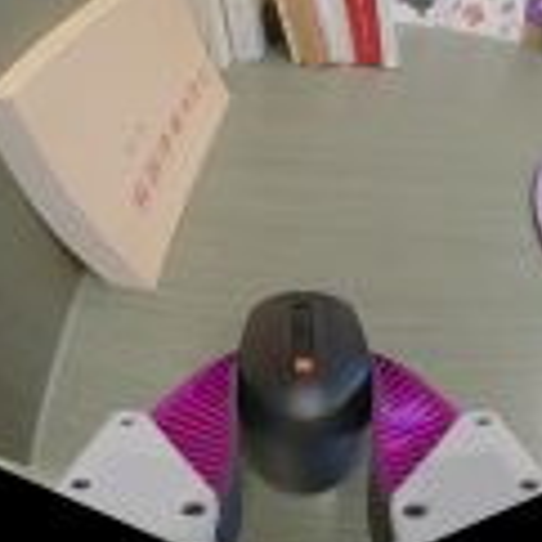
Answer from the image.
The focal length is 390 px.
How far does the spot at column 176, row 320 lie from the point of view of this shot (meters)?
about 0.234 m
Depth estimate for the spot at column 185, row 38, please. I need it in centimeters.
about 27.7 cm
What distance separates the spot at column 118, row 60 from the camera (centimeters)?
about 20.0 cm
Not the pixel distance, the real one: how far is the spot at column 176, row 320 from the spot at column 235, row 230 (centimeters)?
about 7.5 cm
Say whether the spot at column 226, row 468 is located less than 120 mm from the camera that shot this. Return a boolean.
true
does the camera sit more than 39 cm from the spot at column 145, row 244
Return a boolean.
false
